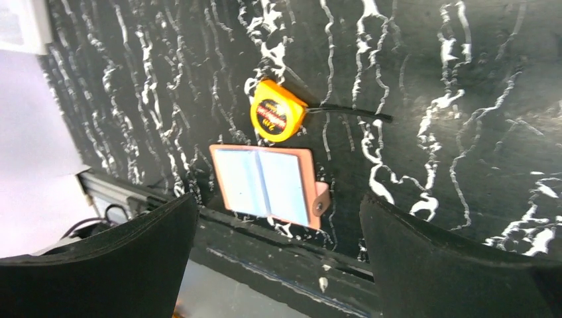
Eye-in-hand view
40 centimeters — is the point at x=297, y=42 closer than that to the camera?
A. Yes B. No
A
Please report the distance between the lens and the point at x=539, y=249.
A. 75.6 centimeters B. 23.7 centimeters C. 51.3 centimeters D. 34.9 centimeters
B
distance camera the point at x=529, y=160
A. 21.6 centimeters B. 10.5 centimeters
A
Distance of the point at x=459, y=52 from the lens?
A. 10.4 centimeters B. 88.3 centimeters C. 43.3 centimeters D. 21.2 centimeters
D
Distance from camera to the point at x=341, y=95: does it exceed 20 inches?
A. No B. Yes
A
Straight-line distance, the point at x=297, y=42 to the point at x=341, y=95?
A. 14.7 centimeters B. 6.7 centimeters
B
